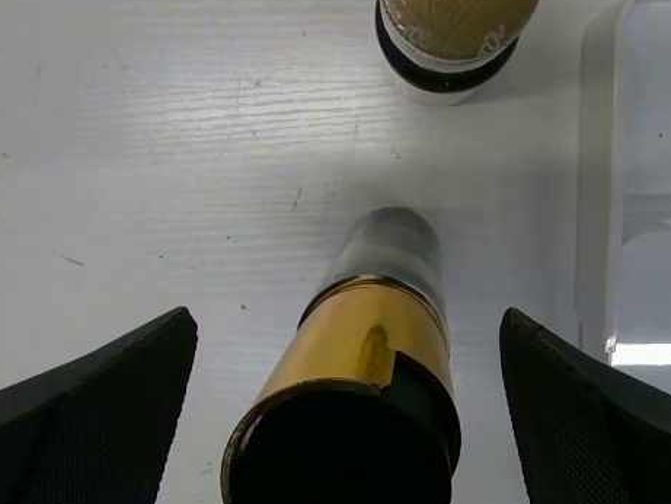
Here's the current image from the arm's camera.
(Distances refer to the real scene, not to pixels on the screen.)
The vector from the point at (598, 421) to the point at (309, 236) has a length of 191 mm.
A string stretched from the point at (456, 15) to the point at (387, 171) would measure 158 mm.
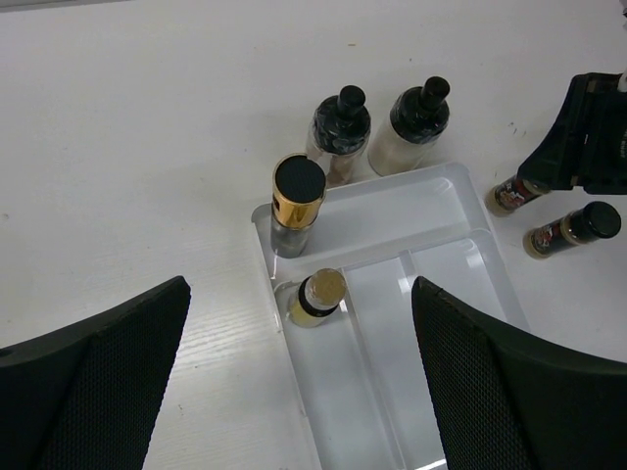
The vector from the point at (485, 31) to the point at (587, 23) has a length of 191 mm.
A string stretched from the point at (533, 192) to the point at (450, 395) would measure 396 mm.
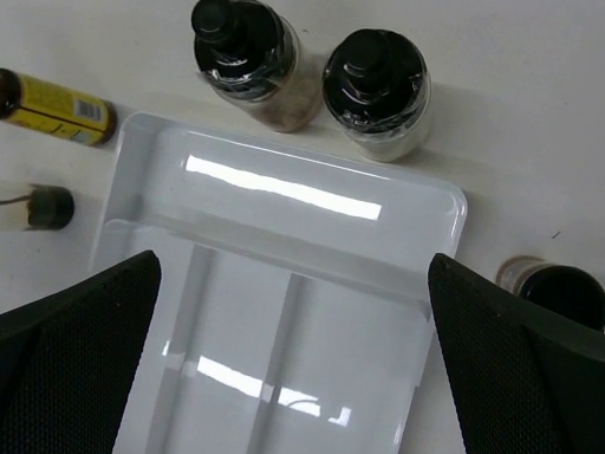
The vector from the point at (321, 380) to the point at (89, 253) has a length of 236 mm.
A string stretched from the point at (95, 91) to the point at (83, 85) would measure 15 mm.
